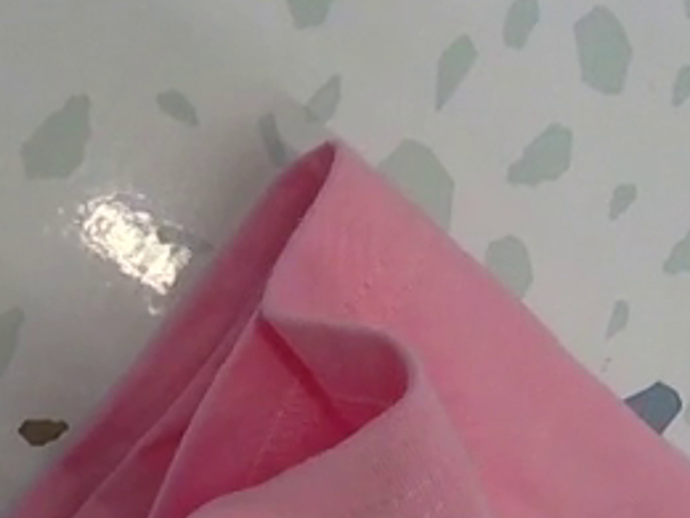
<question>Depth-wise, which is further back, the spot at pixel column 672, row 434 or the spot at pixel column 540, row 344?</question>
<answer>the spot at pixel column 672, row 434</answer>
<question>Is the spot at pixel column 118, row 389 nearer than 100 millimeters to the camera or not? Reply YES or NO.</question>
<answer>NO</answer>
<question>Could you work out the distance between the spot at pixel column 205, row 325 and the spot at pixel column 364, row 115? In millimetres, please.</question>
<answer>52 millimeters</answer>
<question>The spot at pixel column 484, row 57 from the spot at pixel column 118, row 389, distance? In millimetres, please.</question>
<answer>99 millimeters</answer>
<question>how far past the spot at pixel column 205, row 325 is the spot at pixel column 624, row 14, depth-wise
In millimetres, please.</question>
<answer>38 millimeters</answer>
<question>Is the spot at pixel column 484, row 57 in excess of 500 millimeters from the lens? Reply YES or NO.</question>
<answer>NO</answer>
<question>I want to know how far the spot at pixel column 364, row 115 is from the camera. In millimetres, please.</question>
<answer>209 millimeters</answer>
